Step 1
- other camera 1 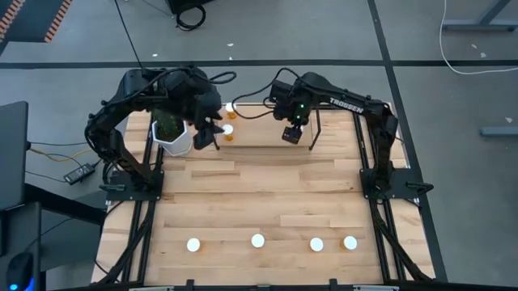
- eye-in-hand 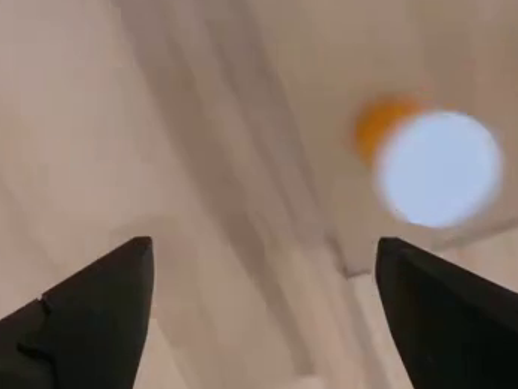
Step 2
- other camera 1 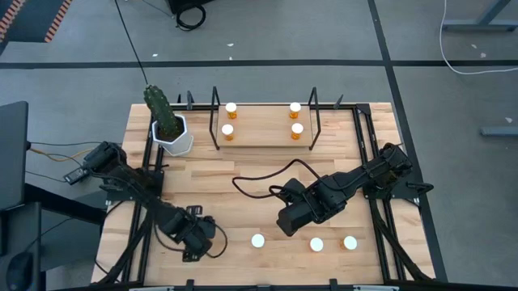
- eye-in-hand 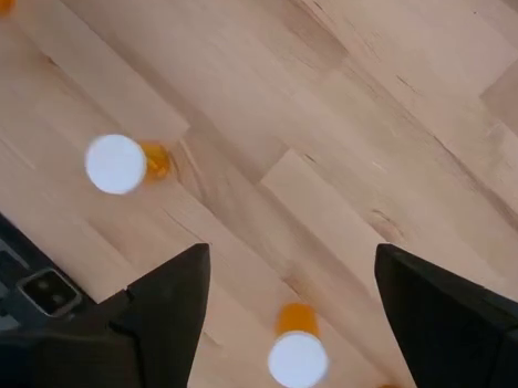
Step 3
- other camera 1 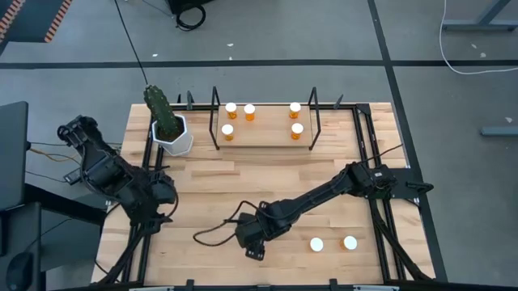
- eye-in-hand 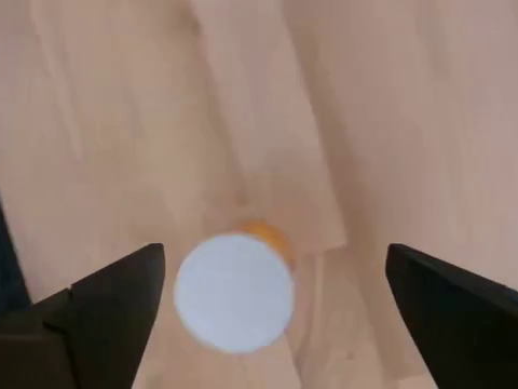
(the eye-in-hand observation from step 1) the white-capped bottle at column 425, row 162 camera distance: 19 cm
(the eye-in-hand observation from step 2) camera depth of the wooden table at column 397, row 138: 31 cm
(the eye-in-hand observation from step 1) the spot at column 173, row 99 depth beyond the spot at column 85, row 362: 22 cm
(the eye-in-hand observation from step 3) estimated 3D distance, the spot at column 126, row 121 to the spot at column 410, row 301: 17 cm
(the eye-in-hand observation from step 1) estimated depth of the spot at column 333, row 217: 27 cm
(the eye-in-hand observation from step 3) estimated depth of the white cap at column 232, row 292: 13 cm
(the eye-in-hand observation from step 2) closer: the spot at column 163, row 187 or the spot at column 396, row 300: The spot at column 396, row 300
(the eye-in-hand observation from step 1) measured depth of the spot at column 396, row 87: 24 cm
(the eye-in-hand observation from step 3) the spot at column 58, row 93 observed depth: 20 cm
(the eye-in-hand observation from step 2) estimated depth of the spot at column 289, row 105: 32 cm
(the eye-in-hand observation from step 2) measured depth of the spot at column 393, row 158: 31 cm
